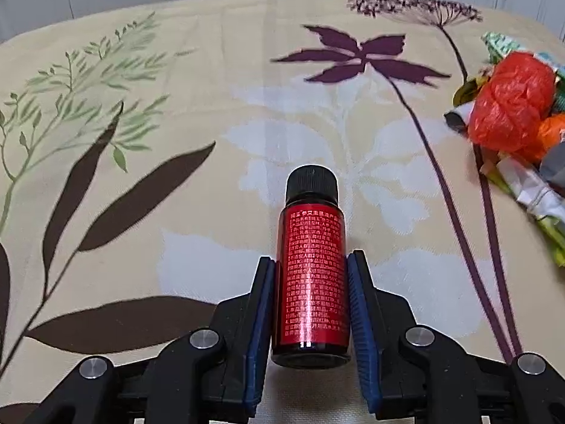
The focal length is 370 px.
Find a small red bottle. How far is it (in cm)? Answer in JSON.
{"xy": [310, 281], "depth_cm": 10.1}
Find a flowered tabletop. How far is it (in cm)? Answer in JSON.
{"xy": [95, 145], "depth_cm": 20.2}
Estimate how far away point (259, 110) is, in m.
0.228
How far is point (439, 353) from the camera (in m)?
0.067
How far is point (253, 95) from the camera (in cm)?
24.1
